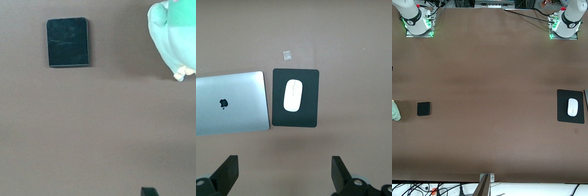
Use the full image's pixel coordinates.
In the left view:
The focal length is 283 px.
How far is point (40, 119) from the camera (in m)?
0.535
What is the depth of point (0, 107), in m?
0.540
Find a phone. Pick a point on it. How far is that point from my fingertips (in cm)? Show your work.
Where the fingertips would meet: at (60, 194), depth: about 16.4 cm
Phone: at (68, 42), depth: about 49.1 cm
Forward = object depth - fingertip depth = 49.1 - 16.4 = 32.7 cm
Right of the fingertips: about -0.8 cm
Down from the fingertips: about -14.5 cm
Straight-line distance = sqrt(forward^2 + right^2 + down^2) = sqrt(32.7^2 + (-0.8)^2 + (-14.5)^2) = 35.8 cm
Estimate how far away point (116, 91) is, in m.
0.510
